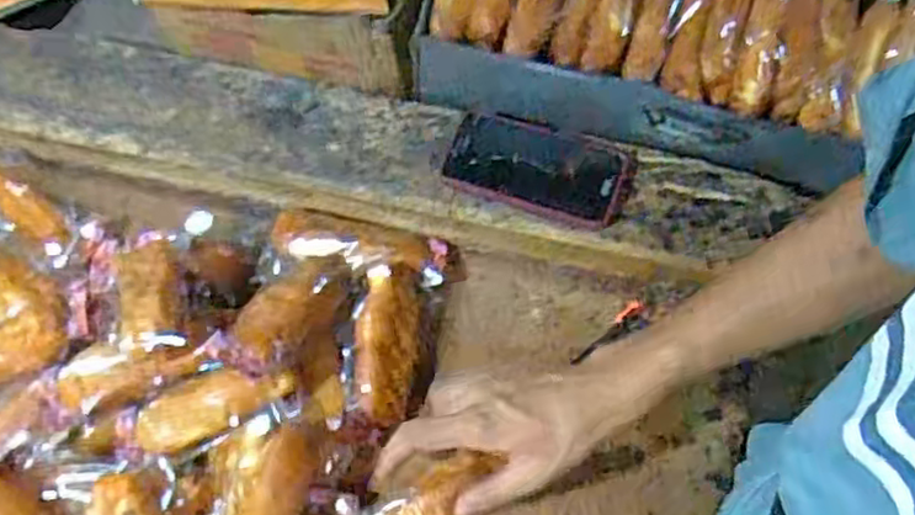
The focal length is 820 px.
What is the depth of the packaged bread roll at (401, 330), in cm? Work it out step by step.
Opposite edges: (405, 253), (382, 430)
Actual size parallel to the image plane ≈ 14.4 cm
Apparent size = √((405 − 382)² + (430 − 253)²) = 178 px
Depth = focal length × actual size / apparent size = 820 × 14.4 / 178 = 66.3 cm
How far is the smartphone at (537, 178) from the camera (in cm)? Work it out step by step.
Opposite edges: (450, 140), (628, 191)
Actual size parallel to the image plane ≈ 15.2 cm
Apparent size = √((628 − 450)² + (191 − 140)²) = 185 px
Depth = focal length × actual size / apparent size = 820 × 15.2 / 185 = 67.4 cm
